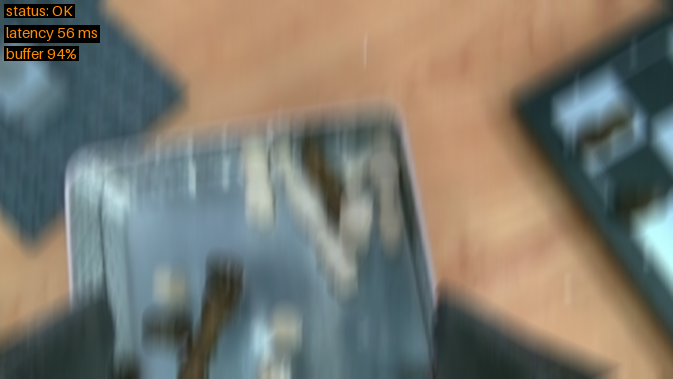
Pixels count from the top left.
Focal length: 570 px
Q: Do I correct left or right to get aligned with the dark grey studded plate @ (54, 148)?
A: Left
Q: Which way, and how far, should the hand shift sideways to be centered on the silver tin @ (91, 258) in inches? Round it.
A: 4 in to the left
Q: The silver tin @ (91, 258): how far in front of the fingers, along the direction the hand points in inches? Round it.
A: 4 in
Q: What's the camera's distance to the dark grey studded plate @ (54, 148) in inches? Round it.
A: 13 in
